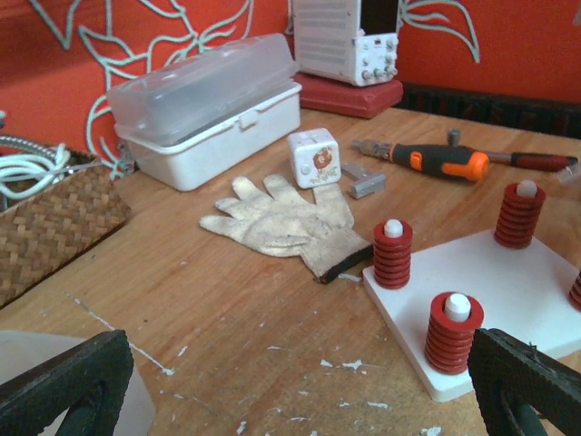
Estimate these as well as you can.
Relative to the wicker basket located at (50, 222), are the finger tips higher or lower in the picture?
lower
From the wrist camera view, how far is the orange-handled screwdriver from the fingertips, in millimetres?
383
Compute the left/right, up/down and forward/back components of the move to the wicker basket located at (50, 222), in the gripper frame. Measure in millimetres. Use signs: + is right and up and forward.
[-261, -87, 255]
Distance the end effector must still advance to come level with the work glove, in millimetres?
289
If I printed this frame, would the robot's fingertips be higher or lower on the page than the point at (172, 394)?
higher
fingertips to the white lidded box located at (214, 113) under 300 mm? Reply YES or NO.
NO
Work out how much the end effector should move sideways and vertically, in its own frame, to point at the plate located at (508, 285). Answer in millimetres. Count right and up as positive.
[167, -95]
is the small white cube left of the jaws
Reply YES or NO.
NO
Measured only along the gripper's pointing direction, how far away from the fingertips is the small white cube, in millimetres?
351
